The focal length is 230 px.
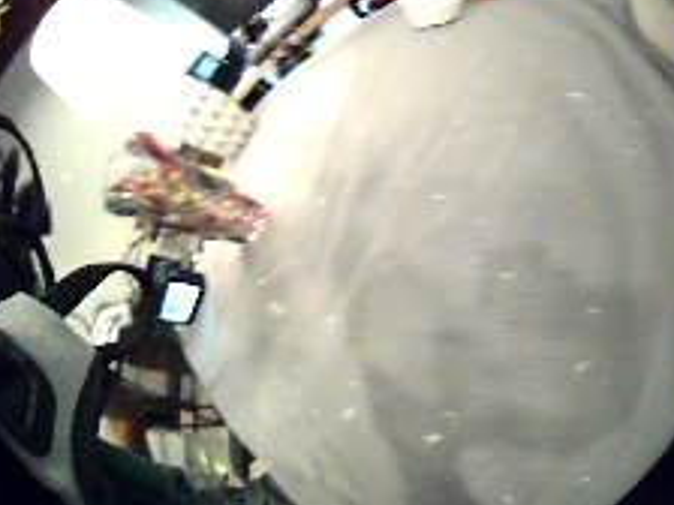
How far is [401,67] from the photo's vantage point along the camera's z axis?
22.7 centimetres

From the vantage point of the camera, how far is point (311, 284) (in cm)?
22.5

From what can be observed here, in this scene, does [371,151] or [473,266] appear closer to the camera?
[473,266]

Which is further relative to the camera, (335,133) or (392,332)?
(335,133)

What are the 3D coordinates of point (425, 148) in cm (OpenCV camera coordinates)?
(8.1, -9.1, 18.8)

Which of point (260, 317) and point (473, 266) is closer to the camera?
point (473, 266)

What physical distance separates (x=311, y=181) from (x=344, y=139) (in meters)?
0.064

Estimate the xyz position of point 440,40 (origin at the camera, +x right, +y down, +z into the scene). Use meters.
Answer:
(0.137, -0.259, 0.199)

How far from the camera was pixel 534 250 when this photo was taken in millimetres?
124

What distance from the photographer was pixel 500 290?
133mm

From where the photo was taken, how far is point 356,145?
0.238m

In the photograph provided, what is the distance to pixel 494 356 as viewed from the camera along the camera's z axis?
12.6cm

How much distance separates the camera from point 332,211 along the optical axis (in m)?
0.233

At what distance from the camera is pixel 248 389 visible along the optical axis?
0.239 metres

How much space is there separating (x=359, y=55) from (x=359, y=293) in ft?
1.185

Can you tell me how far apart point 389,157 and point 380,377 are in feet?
0.626

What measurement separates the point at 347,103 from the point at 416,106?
0.108 m

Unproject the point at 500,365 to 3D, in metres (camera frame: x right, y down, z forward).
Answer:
(0.101, 0.075, 0.122)

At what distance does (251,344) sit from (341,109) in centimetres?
31.5

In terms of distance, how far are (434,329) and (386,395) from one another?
61mm

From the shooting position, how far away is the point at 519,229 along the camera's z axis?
0.133 m
